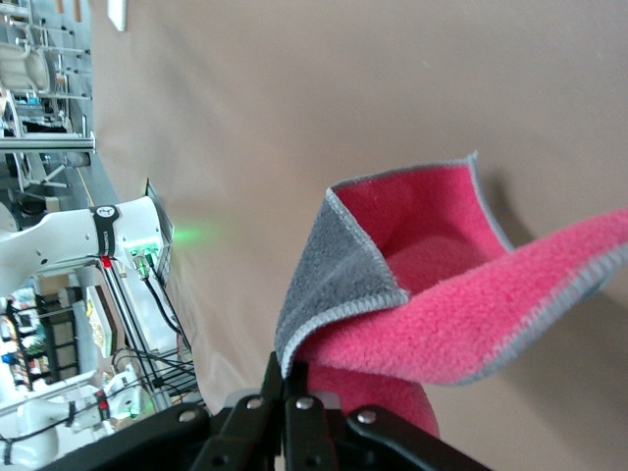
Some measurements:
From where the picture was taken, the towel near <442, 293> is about 5.1 inches away.
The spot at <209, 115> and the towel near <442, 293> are 24.9 inches apart.
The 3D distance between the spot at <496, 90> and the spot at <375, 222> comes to 6.6 inches.
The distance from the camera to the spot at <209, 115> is 26.4 inches.
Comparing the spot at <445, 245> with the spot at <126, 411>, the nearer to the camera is the spot at <445, 245>.
